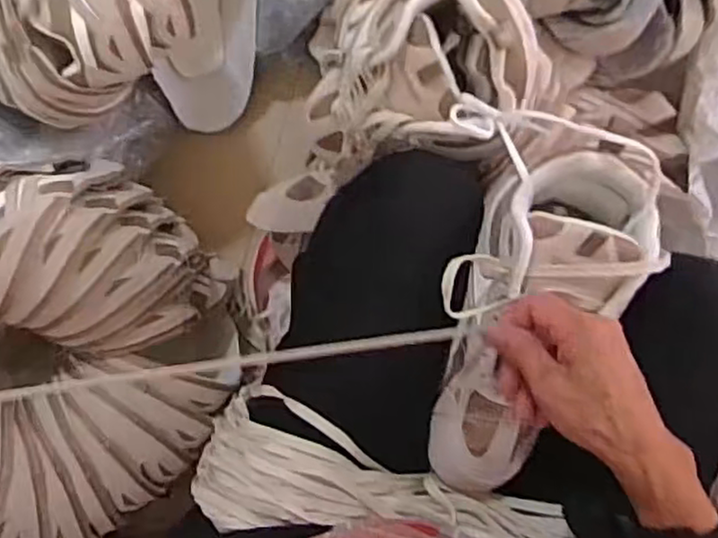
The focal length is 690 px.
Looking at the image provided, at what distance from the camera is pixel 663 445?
409 mm

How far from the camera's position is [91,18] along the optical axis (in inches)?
24.40

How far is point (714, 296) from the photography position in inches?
22.02

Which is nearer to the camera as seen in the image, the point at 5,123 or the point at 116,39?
the point at 116,39

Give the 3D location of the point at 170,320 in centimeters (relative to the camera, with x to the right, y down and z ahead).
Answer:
(-20.0, 5.4, 70.4)

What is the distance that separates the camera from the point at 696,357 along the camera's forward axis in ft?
1.91

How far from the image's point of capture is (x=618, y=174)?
49.4 cm

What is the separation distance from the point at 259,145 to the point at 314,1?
0.20 meters

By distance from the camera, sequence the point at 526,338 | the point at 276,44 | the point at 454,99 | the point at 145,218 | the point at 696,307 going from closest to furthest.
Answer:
the point at 526,338 < the point at 454,99 < the point at 696,307 < the point at 145,218 < the point at 276,44

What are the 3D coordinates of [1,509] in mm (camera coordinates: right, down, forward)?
(-325, 219, 587)

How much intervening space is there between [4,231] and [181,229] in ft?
0.83

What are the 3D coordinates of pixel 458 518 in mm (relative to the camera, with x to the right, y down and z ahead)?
(72, 186, 520)

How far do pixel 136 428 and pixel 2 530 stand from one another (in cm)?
15.2

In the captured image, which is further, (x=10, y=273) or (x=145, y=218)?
(x=145, y=218)

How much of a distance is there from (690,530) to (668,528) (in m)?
0.01

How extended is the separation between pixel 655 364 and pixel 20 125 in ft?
2.29

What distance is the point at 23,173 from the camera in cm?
62.2

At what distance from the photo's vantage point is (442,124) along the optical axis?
50.8cm

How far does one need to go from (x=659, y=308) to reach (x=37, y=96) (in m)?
0.62

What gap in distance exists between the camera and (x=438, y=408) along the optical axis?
1.738 feet

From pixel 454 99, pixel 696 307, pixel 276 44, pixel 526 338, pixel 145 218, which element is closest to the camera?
pixel 526 338

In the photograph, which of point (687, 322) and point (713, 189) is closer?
point (687, 322)

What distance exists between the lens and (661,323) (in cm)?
60.6
